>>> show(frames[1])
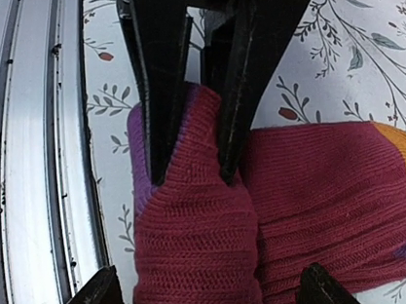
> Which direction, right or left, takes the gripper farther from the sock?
Left.
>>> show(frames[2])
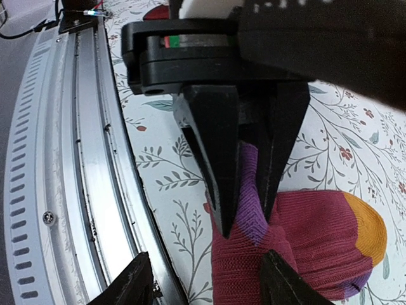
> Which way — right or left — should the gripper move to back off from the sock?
Left.
